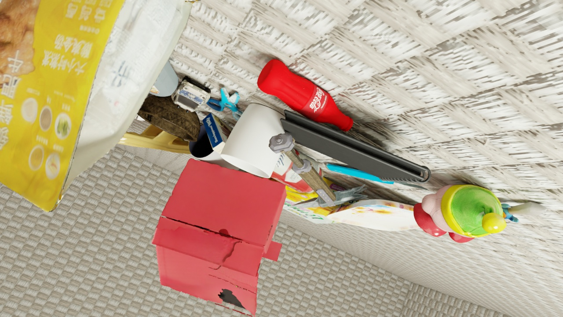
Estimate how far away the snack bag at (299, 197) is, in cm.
89.9
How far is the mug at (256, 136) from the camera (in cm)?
61.9
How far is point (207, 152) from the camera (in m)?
0.82
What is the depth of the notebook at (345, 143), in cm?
53.1
